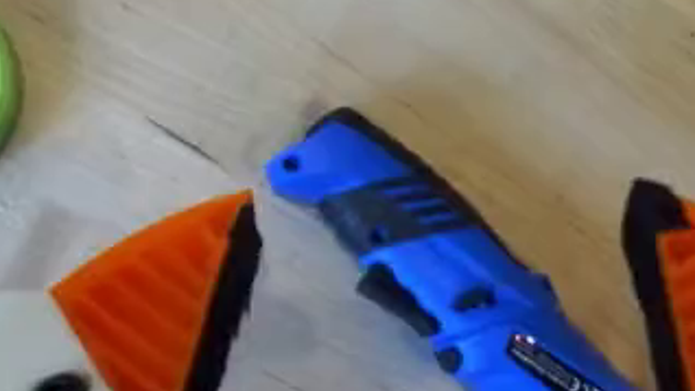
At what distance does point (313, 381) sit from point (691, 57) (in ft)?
0.81

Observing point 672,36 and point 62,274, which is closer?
point 62,274

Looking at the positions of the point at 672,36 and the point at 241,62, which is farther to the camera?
the point at 672,36

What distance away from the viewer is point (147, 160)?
32.3cm

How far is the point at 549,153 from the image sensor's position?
36.3 cm

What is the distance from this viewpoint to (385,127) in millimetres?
348

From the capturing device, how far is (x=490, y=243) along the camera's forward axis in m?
0.31

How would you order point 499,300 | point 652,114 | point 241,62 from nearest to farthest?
point 499,300 → point 241,62 → point 652,114

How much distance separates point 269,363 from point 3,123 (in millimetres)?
133

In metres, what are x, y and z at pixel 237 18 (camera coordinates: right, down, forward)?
(-0.046, -0.075, 0.345)

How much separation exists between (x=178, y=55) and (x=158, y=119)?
0.094ft

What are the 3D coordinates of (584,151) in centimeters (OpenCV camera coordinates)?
(11.1, -2.1, 36.7)

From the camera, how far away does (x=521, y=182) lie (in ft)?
1.17

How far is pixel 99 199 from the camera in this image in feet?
1.04

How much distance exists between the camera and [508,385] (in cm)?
29.6

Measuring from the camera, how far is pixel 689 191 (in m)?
0.37

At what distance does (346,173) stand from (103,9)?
12.2 centimetres

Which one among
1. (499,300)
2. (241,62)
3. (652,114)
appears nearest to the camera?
(499,300)

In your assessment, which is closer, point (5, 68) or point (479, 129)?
point (5, 68)

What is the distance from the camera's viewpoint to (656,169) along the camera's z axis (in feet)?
1.23

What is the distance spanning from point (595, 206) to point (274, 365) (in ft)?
0.53

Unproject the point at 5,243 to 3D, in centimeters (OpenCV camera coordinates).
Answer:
(-12.4, 1.8, 30.6)

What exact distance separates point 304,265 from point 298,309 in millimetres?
18
